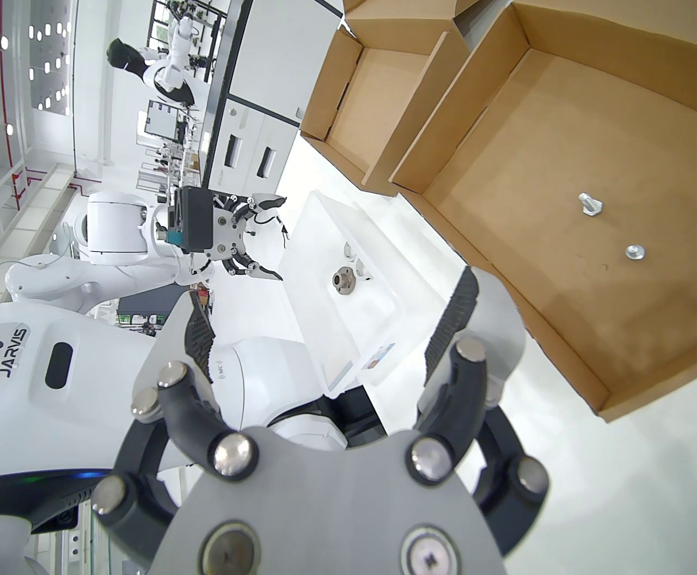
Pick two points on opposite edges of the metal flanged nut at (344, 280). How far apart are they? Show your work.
Actual span: about 5.3 cm
Edges: (344, 267), (344, 294)
Span in pixels = 294 - 267 = 27 px
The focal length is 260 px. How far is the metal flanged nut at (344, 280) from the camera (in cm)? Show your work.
Distance = focal length * actual span / span in pixels = 260 * 5.3 / 27 = 51.0 cm
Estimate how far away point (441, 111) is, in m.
0.29
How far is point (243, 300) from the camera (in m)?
3.07
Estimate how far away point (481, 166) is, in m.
0.31
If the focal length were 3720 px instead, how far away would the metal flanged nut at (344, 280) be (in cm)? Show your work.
Distance = focal length * actual span / span in pixels = 3720 * 5.3 / 27 = 730.2 cm
